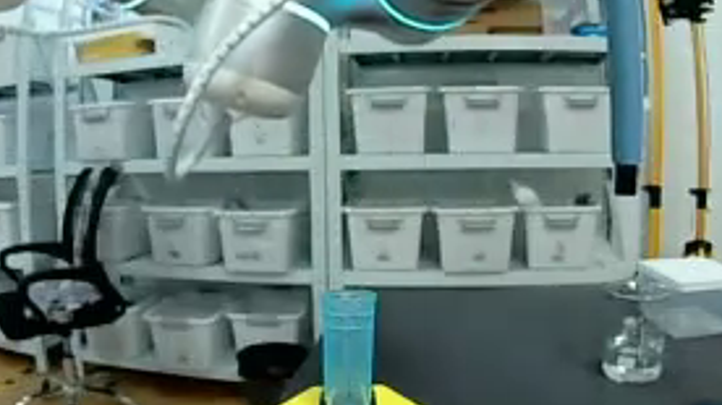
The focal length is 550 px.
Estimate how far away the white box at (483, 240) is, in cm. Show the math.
Actual span ≈ 24.8 cm
Opposite edges: (440, 240), (511, 240)
Span in the image = 511 − 440 = 71 px
Depth = focal length × actual span ÷ span in the image = 550 × 24.8 ÷ 71 = 192.1 cm
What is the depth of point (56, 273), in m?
1.553
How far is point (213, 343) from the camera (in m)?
2.051
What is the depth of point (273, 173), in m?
2.304
